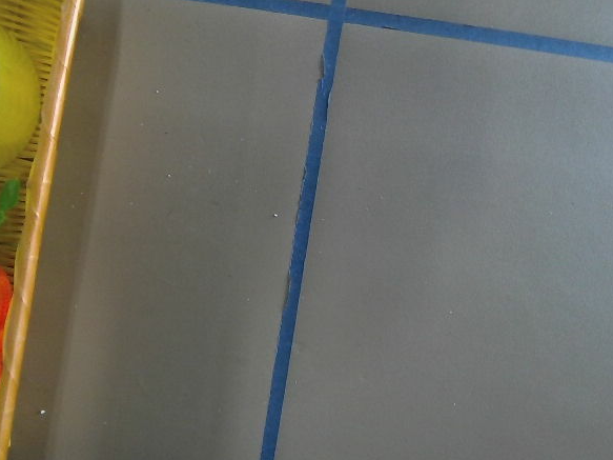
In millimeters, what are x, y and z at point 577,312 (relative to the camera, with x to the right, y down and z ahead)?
(183, 56, 330)

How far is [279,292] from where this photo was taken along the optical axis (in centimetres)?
33.1

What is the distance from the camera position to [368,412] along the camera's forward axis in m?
0.334

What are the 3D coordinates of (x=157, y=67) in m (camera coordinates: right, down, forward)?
(-0.100, -0.108, 0.325)

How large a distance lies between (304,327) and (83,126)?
20.2 cm

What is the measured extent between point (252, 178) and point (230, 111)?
0.047 meters

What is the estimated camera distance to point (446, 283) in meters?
0.331

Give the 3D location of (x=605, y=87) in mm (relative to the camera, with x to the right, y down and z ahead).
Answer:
(198, -94, 325)

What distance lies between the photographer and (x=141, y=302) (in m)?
0.332

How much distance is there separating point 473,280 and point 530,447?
12.2 centimetres

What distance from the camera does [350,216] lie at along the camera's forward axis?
33.0 cm

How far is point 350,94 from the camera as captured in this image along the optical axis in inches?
12.86

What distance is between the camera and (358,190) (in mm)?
329

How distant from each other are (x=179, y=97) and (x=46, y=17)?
0.101 m

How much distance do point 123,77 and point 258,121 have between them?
95 mm

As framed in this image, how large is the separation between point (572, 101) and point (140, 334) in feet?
1.084

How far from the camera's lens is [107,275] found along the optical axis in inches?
13.02

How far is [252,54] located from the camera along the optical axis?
1.068ft
